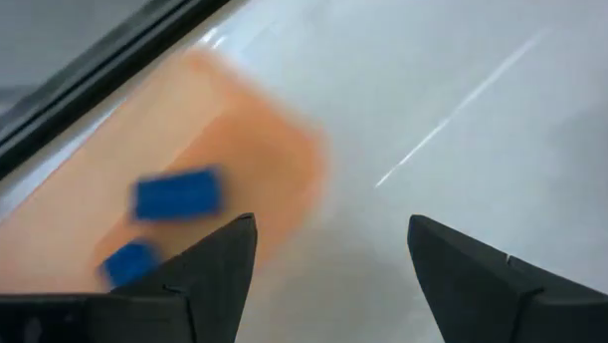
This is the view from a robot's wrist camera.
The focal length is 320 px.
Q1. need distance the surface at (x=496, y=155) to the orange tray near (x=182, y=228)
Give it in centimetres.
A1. about 23.8 cm

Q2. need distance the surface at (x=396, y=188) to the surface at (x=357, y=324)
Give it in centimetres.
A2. about 9.6 cm

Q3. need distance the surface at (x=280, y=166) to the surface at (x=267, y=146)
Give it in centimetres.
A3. about 2.0 cm

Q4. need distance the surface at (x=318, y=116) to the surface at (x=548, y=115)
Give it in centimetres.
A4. about 16.9 cm

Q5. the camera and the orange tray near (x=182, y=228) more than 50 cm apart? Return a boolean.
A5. false

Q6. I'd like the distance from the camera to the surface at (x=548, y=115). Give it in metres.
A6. about 0.233 m

